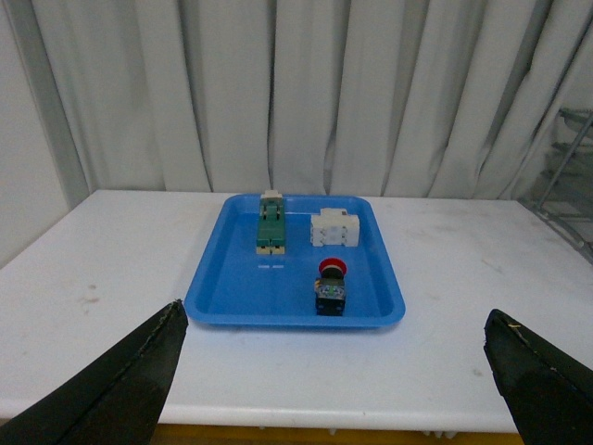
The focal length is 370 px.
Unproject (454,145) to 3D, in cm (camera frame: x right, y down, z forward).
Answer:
(29.2, -15.3, 67.9)

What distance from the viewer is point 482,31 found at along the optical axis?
57.2 centimetres

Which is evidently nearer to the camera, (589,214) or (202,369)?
(202,369)

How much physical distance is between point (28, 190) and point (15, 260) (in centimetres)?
11.9

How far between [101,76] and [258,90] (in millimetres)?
268

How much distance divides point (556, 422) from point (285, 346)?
0.367 meters

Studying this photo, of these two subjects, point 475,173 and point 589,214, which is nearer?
point 589,214

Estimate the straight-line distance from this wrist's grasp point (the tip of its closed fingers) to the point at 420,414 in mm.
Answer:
320

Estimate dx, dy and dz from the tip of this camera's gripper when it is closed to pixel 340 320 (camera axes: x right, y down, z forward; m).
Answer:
(0.042, 0.084, 0.321)

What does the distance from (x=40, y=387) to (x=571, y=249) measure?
0.774 metres

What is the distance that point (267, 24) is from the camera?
1.865 ft

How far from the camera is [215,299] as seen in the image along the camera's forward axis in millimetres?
487

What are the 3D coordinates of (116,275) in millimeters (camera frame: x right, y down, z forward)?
(-259, 69, 529)

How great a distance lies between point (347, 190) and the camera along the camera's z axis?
2.449 feet

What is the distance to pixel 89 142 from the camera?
2.267 feet

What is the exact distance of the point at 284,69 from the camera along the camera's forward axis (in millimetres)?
603

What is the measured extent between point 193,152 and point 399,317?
47.8 cm

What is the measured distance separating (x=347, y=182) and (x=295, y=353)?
0.407 meters

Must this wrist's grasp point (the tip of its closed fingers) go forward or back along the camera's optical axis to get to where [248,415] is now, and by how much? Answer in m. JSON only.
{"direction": "forward", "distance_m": 0.252}

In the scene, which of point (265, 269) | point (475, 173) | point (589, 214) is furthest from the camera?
point (475, 173)

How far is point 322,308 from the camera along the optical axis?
45.4cm

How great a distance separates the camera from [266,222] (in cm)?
59.4

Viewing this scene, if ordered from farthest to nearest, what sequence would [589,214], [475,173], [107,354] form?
[475,173] > [589,214] > [107,354]

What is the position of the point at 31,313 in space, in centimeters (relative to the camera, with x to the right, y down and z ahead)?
(-33.2, 10.8, 46.0)

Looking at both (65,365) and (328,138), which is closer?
(65,365)

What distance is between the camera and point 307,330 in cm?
44.5

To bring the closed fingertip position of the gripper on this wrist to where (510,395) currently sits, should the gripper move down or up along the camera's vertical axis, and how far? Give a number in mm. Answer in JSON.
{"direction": "down", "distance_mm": 19}
